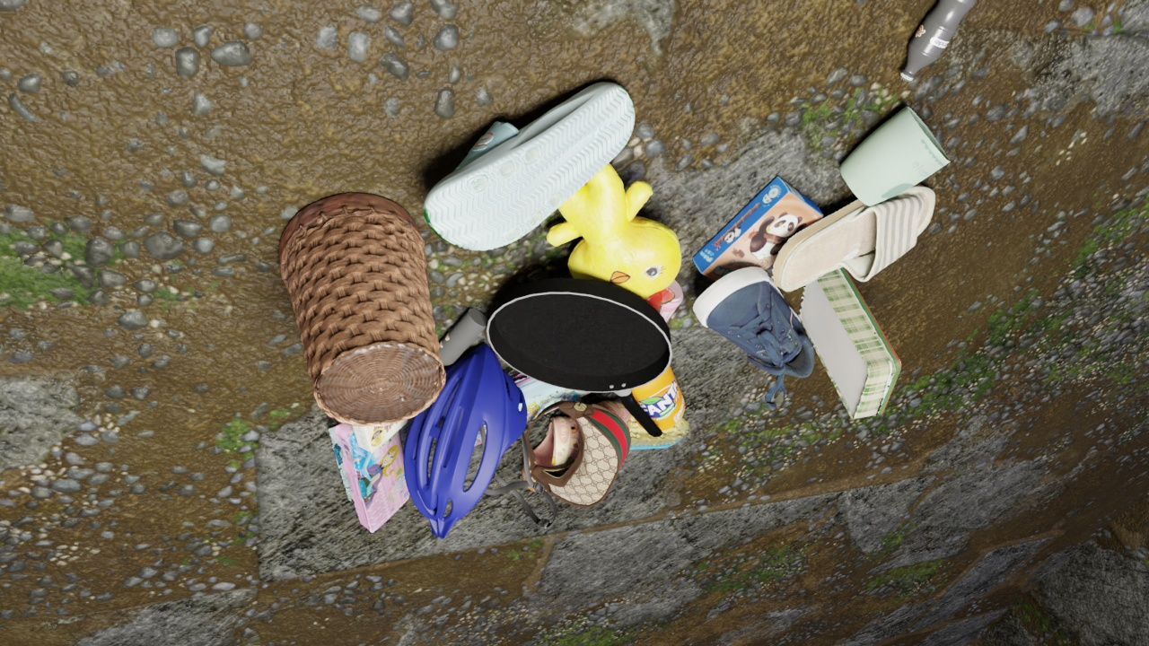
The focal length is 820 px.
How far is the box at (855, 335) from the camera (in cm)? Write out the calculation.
Edges: (809, 283), (882, 412)
Actual size across the view ≈ 20.4 cm
Apparent size = √((882 - 809)² + (412 - 283)²) = 148 px
Distance = focal length · actual size / apparent size = 820 · 20.4 / 148 = 113.0 cm
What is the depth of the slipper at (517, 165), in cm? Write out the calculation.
Edges: (445, 240), (618, 84)
Actual size across the view ≈ 23.8 cm
Apparent size = √((618 - 445)² + (240 - 84)²) = 233 px
Distance = focal length · actual size / apparent size = 820 · 23.8 / 233 = 83.8 cm
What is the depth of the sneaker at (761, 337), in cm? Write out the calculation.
Edges: (723, 276), (805, 377)
Actual size across the view ≈ 17.5 cm
Apparent size = √((805 - 723)² + (377 - 276)²) = 130 px
Distance = focal length · actual size / apparent size = 820 · 17.5 / 130 = 110.4 cm
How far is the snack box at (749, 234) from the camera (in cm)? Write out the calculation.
Edges: (799, 192), (713, 279)
Actual size across the view ≈ 15.8 cm
Apparent size = √((799 - 713)² + (279 - 192)²) = 122 px
Distance = focal length · actual size / apparent size = 820 · 15.8 / 122 = 106.2 cm
